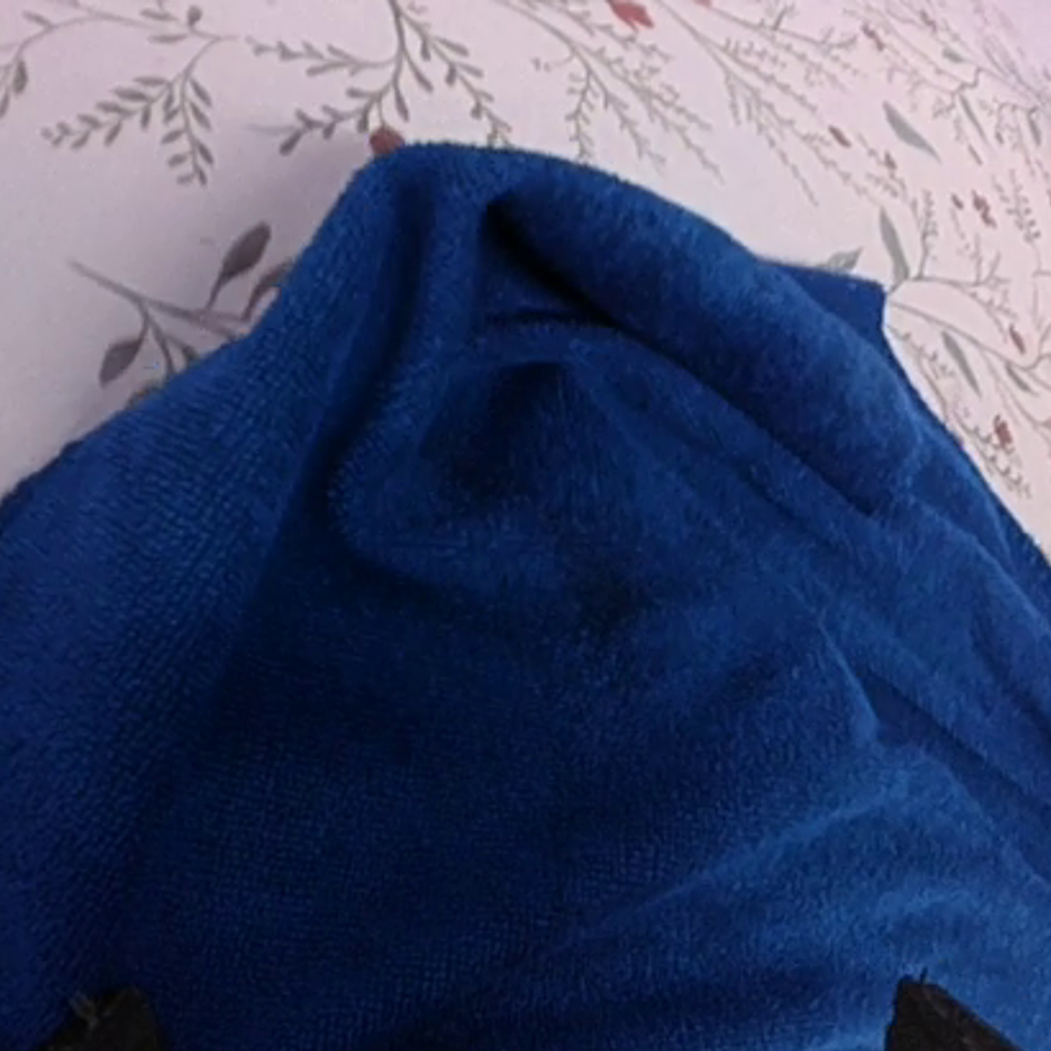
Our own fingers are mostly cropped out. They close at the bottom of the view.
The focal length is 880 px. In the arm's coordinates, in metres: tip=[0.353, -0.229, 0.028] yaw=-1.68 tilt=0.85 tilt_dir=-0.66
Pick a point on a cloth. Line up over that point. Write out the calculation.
Cloth: pixel (531, 685)
Going straight down, the gripper lands at: (444, 1012)
Offset right in the picture ~ 0.013 m
Offset up in the picture ~ 0.047 m
Picture right, in the arm's axes = (cos(yaw), sin(yaw)) = (cos(-1.68), sin(-1.68)) = (-0.109, -0.994)
Picture up, in the arm's axes = (-sin(yaw), cos(yaw)) = (0.994, -0.109)
Move = offset right * picture right + offset up * picture up = 0.013 * (-0.109, -0.994) + 0.047 * (0.994, -0.109) = (0.045, -0.018) m
Target = tip + move = (0.353, -0.229) + (0.045, -0.018) = (0.398, -0.247) m
Distance to move = sqrt(0.045**2 + (-0.018)**2) = 0.048 m
Lined up to begin with (within 0.02 m)? 0.048 >= 0.02, so no
